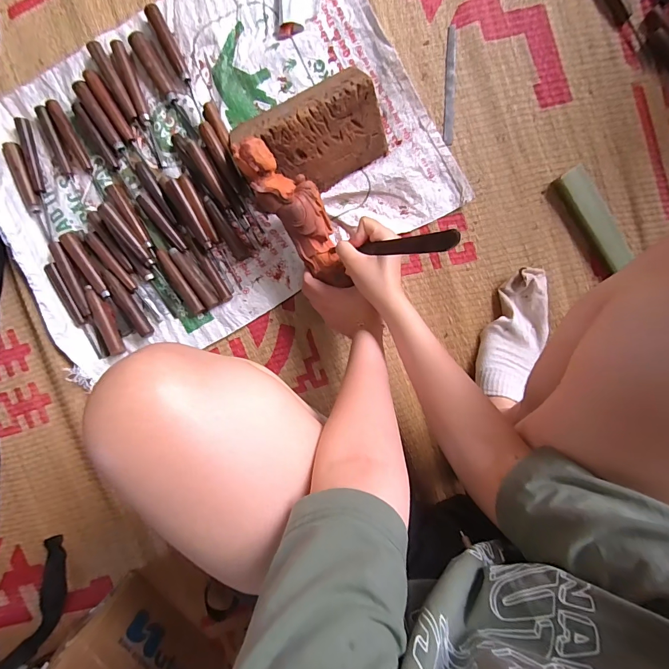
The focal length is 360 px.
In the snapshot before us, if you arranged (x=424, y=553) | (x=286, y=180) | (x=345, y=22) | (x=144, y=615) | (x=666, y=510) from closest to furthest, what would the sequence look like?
(x=666, y=510) → (x=424, y=553) → (x=286, y=180) → (x=345, y=22) → (x=144, y=615)

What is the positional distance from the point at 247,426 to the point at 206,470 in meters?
0.04

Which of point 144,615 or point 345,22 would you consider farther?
point 144,615

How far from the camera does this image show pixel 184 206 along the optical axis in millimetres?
546

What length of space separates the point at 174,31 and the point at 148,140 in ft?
0.53

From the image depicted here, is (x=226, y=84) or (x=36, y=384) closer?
(x=226, y=84)

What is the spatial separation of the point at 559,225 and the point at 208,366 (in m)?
0.54

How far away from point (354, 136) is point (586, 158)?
342mm

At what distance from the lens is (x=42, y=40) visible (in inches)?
21.99

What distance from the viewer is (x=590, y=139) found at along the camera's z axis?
1.754 feet

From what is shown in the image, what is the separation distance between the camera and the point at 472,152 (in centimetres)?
54.7

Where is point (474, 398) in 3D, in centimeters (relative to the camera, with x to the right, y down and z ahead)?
(13.6, 6.2, 35.6)

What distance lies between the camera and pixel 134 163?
0.56 meters

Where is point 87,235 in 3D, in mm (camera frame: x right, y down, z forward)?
(-383, -153, 565)

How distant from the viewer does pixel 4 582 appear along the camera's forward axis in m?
0.64

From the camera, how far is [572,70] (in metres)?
0.53

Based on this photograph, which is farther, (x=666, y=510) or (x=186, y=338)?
(x=186, y=338)

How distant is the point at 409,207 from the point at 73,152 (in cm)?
52.6

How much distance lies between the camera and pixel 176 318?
0.59 meters

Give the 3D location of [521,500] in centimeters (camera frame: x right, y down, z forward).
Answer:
(14.6, 13.0, 28.6)

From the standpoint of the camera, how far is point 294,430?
30.0 centimetres

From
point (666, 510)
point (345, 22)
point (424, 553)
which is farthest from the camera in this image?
point (345, 22)

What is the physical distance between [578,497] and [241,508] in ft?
0.81
